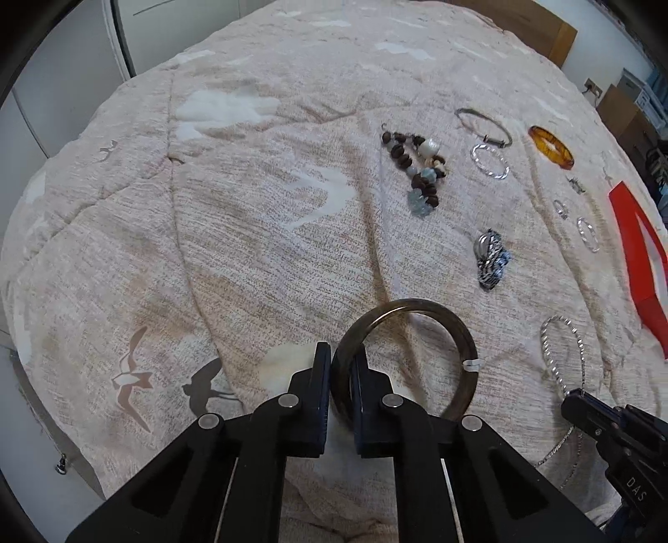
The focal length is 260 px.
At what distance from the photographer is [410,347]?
0.425 ft

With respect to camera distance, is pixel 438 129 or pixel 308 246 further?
pixel 438 129

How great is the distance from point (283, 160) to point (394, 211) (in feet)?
0.287

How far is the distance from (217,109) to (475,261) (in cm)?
26.3

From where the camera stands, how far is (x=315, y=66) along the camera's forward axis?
22.0cm

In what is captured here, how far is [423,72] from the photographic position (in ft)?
0.812

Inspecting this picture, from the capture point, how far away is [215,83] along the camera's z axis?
0.203m

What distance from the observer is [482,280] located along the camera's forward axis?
151mm

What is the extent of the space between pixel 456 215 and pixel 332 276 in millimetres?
102

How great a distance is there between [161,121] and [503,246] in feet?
1.140

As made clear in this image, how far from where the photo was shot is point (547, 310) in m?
0.145

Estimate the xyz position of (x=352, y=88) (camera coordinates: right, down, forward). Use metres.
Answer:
(0.013, -0.193, 0.199)

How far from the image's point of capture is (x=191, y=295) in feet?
0.434

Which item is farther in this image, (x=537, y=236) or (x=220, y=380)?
(x=537, y=236)

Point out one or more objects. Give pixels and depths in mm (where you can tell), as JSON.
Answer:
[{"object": "dark brown bangle", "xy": [455, 330]}, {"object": "beaded bracelet", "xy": [413, 167]}, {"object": "beige bedspread", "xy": [251, 251], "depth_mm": 145}]

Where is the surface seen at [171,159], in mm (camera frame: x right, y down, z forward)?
(-145, -108, 168)

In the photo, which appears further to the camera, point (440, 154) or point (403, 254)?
point (440, 154)

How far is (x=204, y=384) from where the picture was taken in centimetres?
11.7
